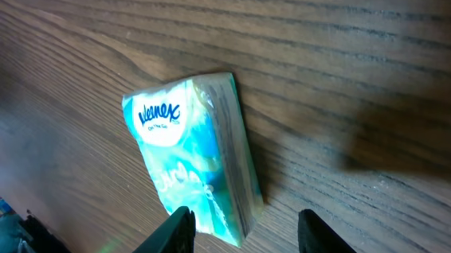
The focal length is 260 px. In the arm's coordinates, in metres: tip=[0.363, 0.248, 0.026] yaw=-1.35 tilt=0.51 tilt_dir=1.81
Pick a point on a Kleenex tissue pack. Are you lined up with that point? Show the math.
Kleenex tissue pack: pixel (183, 117)
Spot straight below the gripper: (286, 176)
Error right in the image: about -0.033 m
Error up in the image: about 0.032 m
Image right, in the arm's axes = (cos(yaw), sin(yaw)) = (cos(-1.35), sin(-1.35)) = (0.219, -0.976)
Image up, in the arm's axes = (-sin(yaw), cos(yaw)) = (0.976, 0.219)
Move = error right * image right + error up * image up = -0.033 * (0.219, -0.976) + 0.032 * (0.976, 0.219) = (0.024, 0.039) m
New position = tip + move = (0.363, 0.248) + (0.024, 0.039) = (0.387, 0.287) m
Length of the move = sqrt(0.024^2 + 0.039^2) = 0.046 m
Lined up (within 0.02 m)? 0.046 >= 0.02, so no
